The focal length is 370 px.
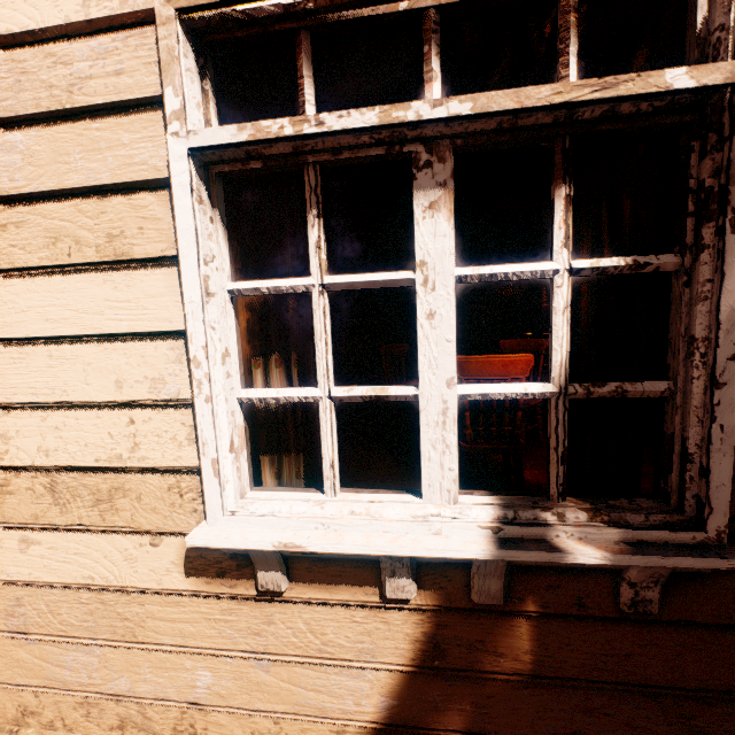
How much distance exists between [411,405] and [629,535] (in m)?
3.29

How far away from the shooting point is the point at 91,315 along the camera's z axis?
113cm

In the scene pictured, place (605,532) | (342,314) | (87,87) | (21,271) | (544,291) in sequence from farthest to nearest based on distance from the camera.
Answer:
(544,291) → (342,314) → (21,271) → (87,87) → (605,532)

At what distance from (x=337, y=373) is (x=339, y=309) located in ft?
5.59

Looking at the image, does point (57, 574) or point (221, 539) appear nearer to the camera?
point (221, 539)

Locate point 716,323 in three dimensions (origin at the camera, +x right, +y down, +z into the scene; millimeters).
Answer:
(833, -106, 878)

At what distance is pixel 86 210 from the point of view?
110 cm

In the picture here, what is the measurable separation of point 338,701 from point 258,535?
2.11 feet

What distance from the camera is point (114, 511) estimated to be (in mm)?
1211

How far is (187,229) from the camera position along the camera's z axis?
1015 millimetres

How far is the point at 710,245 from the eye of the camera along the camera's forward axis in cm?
88

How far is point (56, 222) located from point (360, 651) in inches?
63.7

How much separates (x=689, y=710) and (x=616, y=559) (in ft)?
1.95

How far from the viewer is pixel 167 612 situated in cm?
124

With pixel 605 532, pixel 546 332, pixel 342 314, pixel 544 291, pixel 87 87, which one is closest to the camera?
pixel 605 532

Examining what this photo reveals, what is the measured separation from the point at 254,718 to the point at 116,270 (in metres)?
1.55

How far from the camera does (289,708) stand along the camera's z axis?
1213 millimetres

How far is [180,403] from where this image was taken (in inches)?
44.6

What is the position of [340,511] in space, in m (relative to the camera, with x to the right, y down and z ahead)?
(-0.08, 0.43, 1.10)

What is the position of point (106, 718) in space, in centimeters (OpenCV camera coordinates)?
(-95, 128, 134)

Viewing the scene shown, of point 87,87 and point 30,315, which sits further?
point 30,315

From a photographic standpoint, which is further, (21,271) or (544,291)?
(544,291)

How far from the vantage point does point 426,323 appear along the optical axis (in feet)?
3.41
